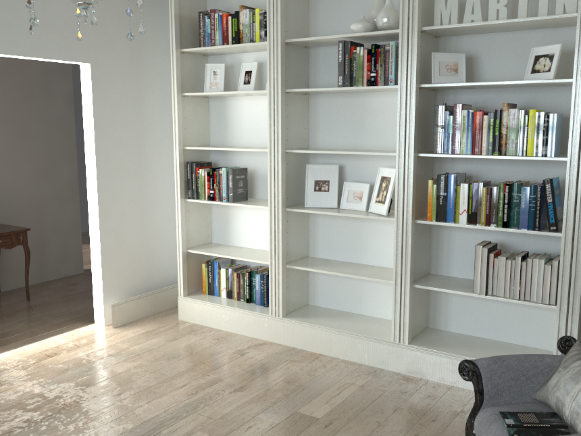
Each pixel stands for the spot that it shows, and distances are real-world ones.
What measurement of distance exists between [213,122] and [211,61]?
0.48 metres

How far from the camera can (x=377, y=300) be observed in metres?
4.26

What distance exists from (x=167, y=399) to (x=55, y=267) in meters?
3.26

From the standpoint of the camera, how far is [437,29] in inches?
136

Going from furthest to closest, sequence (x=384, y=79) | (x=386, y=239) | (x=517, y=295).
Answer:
(x=386, y=239)
(x=384, y=79)
(x=517, y=295)

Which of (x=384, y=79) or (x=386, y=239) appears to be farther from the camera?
(x=386, y=239)

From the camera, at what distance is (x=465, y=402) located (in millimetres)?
3377

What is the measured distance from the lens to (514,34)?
138 inches

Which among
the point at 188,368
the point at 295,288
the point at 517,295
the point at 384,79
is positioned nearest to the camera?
the point at 517,295

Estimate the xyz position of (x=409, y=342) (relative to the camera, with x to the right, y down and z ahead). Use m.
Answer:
(0.76, 0.79, 3.76)

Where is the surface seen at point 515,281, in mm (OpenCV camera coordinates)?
(1285, 362, 3374)

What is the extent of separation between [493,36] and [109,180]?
2.95 m

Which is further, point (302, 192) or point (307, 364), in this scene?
point (302, 192)

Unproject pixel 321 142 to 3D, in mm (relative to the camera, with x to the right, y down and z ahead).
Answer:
(230, -546, 4362)

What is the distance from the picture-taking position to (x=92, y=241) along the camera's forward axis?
185 inches

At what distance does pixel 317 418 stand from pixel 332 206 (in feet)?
4.98

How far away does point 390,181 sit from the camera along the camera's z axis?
3865 millimetres

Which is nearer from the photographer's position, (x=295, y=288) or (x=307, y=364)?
(x=307, y=364)

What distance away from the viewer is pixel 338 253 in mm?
4400

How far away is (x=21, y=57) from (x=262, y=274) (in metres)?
2.23

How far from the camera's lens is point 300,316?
4329mm

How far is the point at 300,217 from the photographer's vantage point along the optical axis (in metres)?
4.42

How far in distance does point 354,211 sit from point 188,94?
1.60m
